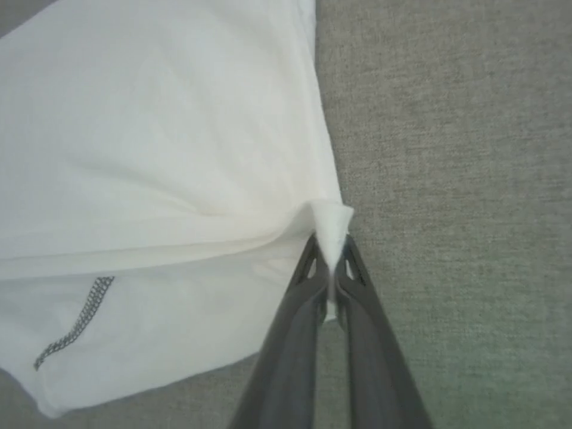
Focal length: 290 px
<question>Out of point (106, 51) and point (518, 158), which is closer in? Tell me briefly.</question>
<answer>Looks like point (518, 158).</answer>
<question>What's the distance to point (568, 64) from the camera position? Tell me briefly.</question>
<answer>Roughly 87mm from the viewpoint.</answer>
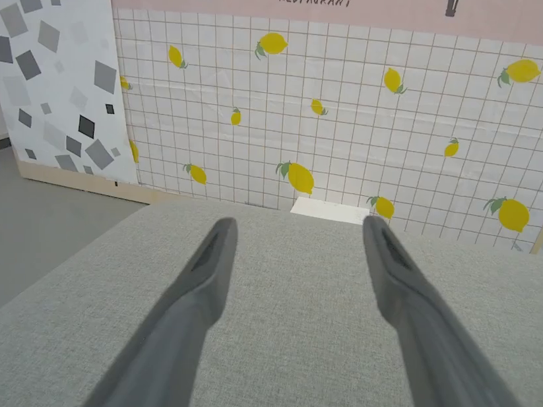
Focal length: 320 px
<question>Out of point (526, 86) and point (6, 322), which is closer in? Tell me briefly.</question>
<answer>Looks like point (6, 322).</answer>
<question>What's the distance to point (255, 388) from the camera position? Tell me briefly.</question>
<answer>Roughly 222mm from the viewpoint.</answer>
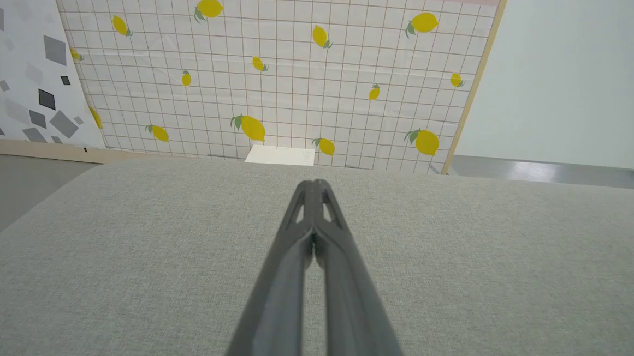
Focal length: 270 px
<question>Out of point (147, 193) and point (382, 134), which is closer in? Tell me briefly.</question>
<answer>Looks like point (147, 193).</answer>
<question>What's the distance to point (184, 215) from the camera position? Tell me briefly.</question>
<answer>Roughly 299mm from the viewpoint.</answer>
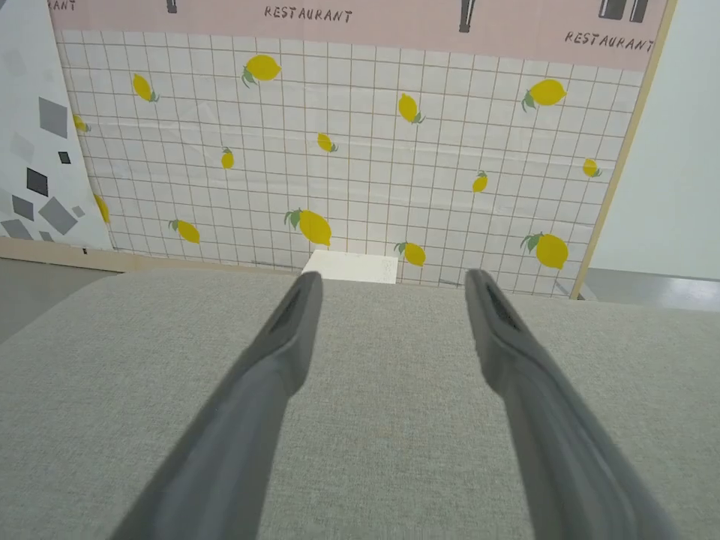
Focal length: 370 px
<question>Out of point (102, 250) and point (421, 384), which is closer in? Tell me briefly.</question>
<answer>Looks like point (421, 384).</answer>
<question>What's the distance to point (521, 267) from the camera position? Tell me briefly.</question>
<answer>Roughly 926mm from the viewpoint.</answer>
